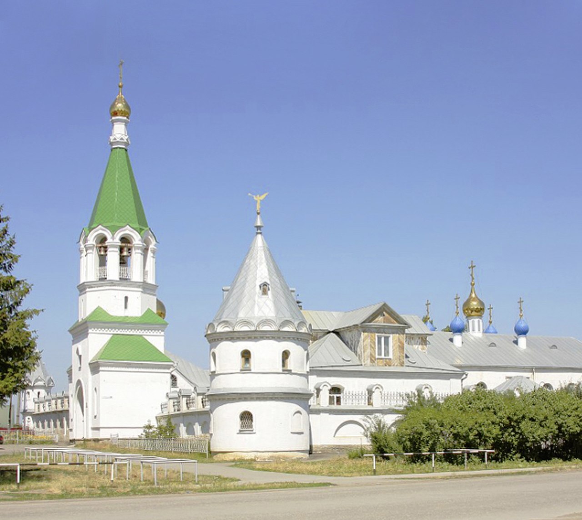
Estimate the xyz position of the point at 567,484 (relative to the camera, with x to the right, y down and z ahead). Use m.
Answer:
(6.16, 5.01, 19.41)

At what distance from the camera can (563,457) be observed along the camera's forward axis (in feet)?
89.2

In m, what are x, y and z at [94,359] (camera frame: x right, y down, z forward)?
(-10.66, 5.43, 47.34)

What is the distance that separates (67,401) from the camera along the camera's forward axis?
55.9m

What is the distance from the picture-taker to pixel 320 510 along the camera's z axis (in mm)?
14938

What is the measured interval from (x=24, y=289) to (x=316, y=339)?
81.3 feet

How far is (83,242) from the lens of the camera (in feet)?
164

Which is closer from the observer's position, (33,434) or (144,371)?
(144,371)

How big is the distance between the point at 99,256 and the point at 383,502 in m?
36.9

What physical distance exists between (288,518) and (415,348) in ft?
112

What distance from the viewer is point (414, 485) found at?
19.6 metres

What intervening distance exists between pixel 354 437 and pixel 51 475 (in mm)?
18133

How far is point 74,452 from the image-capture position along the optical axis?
26781mm

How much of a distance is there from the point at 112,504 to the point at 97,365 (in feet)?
104

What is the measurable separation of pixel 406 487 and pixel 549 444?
1003 cm

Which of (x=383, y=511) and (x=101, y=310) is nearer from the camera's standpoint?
(x=383, y=511)

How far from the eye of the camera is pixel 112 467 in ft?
72.5

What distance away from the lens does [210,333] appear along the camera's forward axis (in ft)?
107

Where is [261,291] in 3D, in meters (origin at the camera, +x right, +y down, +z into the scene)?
(-1.10, 1.19, 32.66)

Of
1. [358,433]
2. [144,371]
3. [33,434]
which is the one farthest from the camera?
[33,434]

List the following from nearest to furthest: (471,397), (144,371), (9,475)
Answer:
(9,475) → (471,397) → (144,371)

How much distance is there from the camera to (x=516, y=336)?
2286 inches
